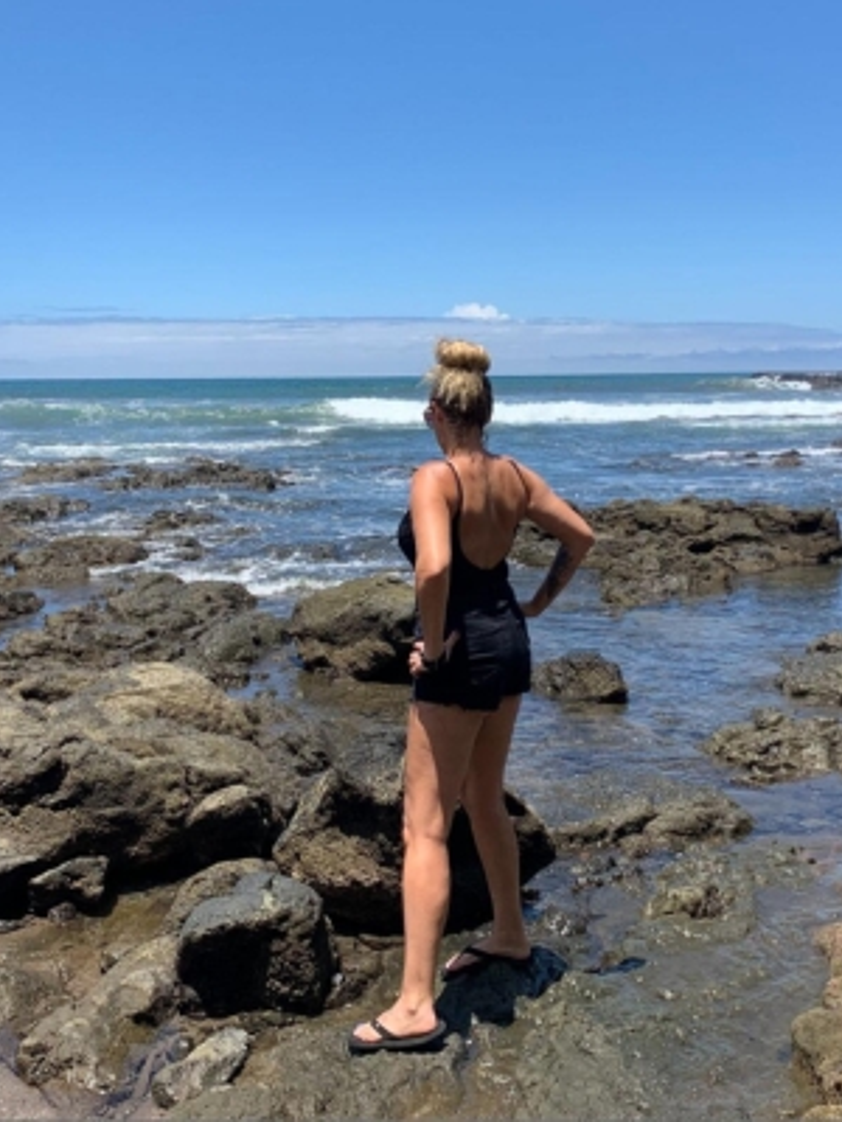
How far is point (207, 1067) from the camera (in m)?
4.113
